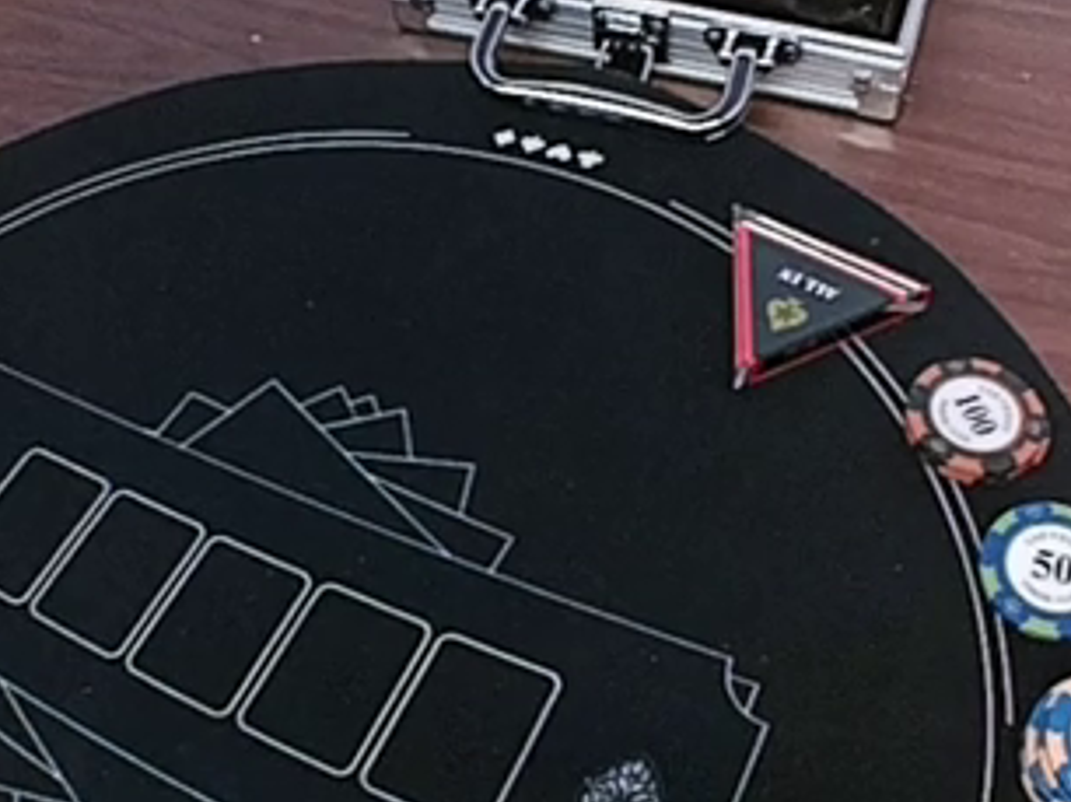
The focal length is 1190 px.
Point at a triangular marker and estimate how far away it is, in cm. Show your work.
Position in the image: (810, 295)
Edge pixels: (737, 299), (929, 293)
Span in the image = √((929 − 737)² + (299 − 293)²) = 192 px
Real span ≈ 6.1 cm
Distance from the camera = focal length × real span ÷ span in the image = 1190 × 6.1 ÷ 192 = 37.8 cm
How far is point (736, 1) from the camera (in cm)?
41.7
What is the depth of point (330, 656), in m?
0.284
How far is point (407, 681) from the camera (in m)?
0.280
